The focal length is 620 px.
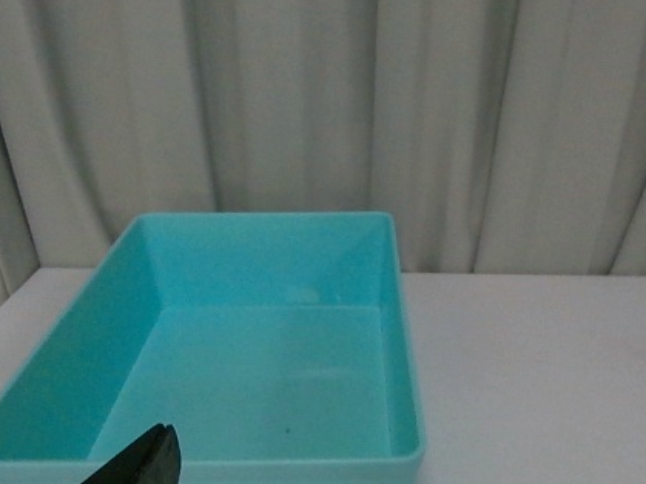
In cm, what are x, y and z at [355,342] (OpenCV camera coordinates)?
(3.1, 9.5, 56.8)

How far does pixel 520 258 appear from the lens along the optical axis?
2.117ft

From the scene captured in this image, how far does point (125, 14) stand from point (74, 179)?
169 millimetres

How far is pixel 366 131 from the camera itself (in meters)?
0.606

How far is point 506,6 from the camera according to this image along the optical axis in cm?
55.0

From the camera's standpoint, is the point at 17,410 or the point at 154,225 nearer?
the point at 17,410

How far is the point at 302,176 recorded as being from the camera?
2.053 ft

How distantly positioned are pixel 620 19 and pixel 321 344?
0.391 metres

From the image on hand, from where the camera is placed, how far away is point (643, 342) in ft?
1.852

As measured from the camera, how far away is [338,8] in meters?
0.559

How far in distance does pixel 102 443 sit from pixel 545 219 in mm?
461

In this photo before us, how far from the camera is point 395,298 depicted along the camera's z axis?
452 mm

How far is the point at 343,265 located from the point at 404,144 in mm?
131

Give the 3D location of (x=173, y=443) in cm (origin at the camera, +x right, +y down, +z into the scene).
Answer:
(-2.4, 3.2, 9.6)

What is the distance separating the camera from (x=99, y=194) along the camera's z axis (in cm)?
65.1

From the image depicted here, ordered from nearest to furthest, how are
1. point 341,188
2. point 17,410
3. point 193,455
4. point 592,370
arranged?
point 17,410
point 193,455
point 592,370
point 341,188

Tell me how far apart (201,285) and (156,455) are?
1.763 feet

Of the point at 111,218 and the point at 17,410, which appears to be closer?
the point at 17,410

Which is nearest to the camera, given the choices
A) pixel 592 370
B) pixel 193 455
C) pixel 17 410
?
pixel 17 410

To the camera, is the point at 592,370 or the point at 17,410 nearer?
the point at 17,410

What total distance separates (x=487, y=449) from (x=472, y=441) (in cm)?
1.3

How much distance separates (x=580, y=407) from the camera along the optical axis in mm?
477

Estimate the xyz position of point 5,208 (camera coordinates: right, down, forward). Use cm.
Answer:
(-31.8, -3.2, 64.1)
